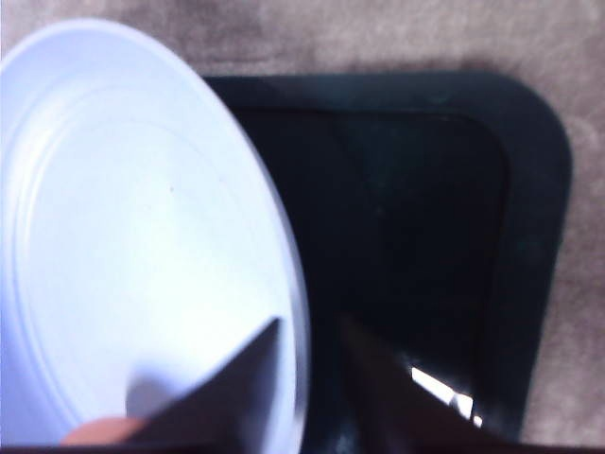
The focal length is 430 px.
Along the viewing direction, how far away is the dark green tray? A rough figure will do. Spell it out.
eleven centimetres
